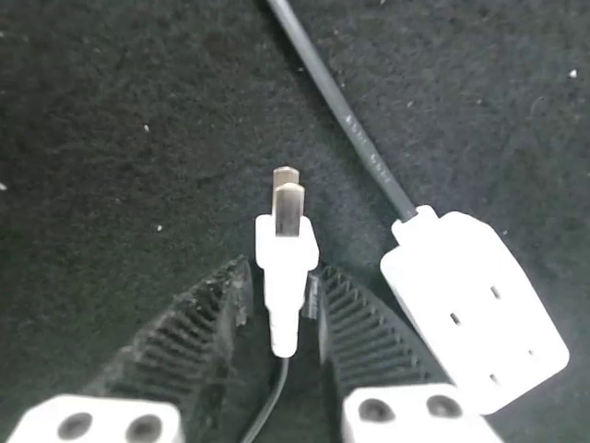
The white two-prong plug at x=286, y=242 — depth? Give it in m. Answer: Approximately 0.103m.
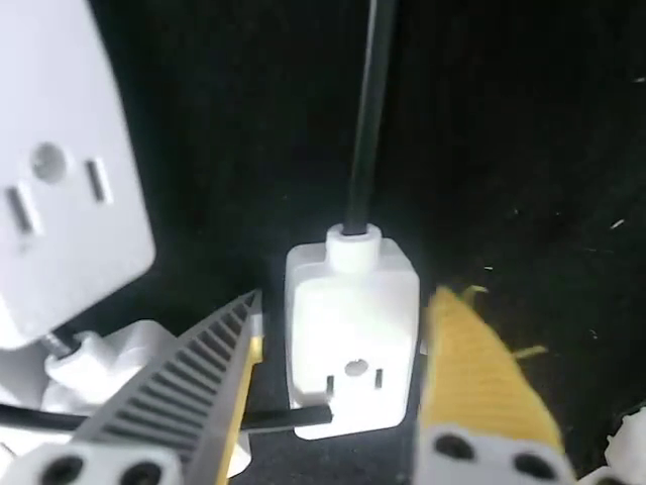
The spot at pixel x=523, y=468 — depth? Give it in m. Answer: Approximately 0.072m.
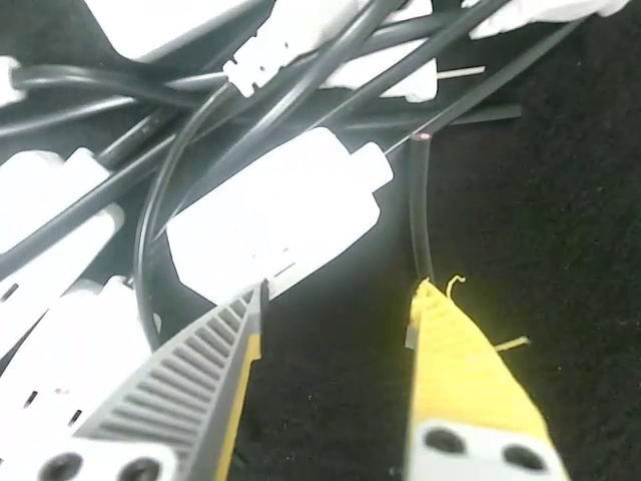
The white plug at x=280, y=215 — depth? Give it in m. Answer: Approximately 0.111m.
